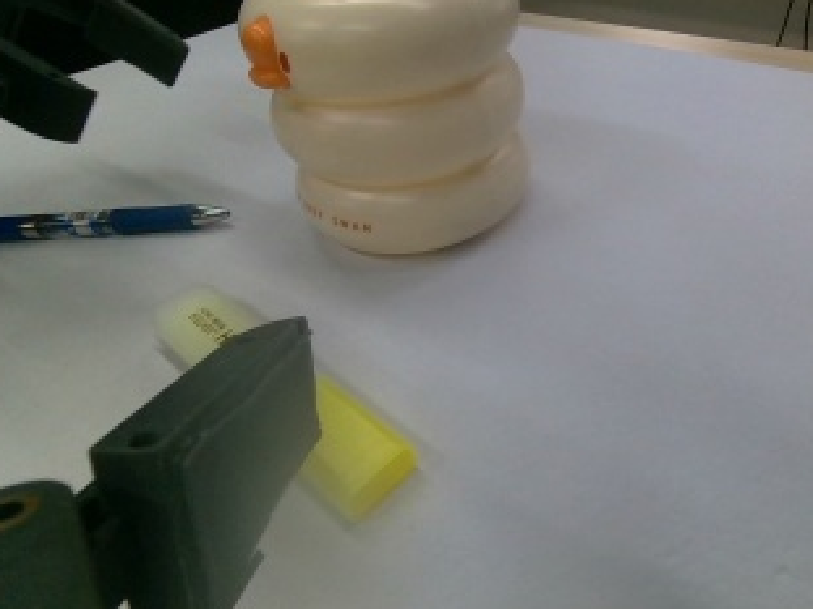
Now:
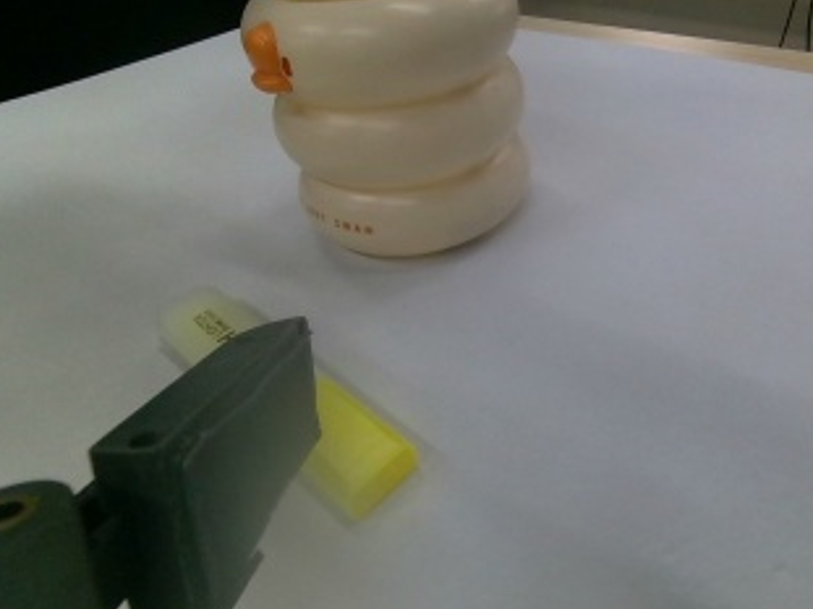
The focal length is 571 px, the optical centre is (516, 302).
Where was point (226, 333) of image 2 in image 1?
[222, 332]
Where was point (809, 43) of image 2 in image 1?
[806, 41]
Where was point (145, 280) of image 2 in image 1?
[140, 278]
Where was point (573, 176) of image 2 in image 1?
[573, 174]
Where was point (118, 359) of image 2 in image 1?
[114, 357]
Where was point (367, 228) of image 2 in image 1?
[365, 226]
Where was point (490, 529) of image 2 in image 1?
[489, 530]
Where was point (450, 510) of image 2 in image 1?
[450, 512]
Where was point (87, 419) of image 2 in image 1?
[82, 418]
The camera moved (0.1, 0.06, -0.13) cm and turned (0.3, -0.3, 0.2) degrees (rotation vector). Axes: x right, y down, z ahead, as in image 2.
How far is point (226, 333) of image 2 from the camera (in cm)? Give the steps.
Same point in image 1: (222, 332)
Lens distortion: small
Corrected for the turn = (222, 332) rotated by (-0.3, 0.3, -0.2) degrees = (226, 336)
Parallax in y = 336 − 333 = 3 px, too small to triangulate
Depth by eye ≈ 19.0 cm
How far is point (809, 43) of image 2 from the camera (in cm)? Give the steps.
Same point in image 1: (806, 41)
Lens distortion: small
Corrected for the turn = (806, 41) rotated by (-0.3, 0.3, -0.2) degrees = (808, 43)
Parallax in x = 808 − 809 = -1 px, too small to triangulate
Depth by eye ≈ 130.1 cm
